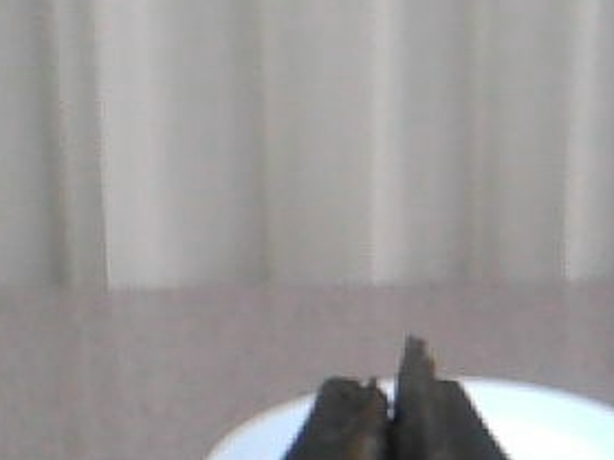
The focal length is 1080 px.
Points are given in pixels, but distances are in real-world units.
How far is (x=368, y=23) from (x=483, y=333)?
0.720 ft

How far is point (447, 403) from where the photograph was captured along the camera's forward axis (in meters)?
0.11

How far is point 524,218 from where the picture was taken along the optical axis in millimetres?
732

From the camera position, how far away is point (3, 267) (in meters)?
0.76

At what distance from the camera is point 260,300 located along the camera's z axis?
2.362 ft

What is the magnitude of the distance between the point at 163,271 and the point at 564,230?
0.27 metres

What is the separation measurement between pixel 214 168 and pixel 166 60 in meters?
0.08

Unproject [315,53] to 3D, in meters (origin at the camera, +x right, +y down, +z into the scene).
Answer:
(0.006, -0.117, 0.716)

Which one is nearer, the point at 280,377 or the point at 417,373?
the point at 417,373

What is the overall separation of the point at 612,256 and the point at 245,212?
0.25 metres

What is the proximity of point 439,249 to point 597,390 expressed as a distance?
0.22m

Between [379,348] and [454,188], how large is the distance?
0.16 meters

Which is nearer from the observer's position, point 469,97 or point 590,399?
point 590,399

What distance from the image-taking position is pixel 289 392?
1.802 ft

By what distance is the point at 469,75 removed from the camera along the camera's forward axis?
715mm

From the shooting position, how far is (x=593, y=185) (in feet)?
2.35

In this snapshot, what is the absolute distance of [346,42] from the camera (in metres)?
0.71

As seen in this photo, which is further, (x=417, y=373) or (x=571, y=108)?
(x=571, y=108)

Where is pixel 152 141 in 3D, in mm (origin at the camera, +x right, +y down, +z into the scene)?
(-100, -58, 714)

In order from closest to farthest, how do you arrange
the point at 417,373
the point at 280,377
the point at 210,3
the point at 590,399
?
the point at 417,373 < the point at 590,399 < the point at 280,377 < the point at 210,3

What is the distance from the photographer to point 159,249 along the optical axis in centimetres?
73.3

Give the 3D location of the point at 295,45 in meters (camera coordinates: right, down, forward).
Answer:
(-0.007, -0.123, 0.718)

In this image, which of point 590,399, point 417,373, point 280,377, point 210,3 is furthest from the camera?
point 210,3
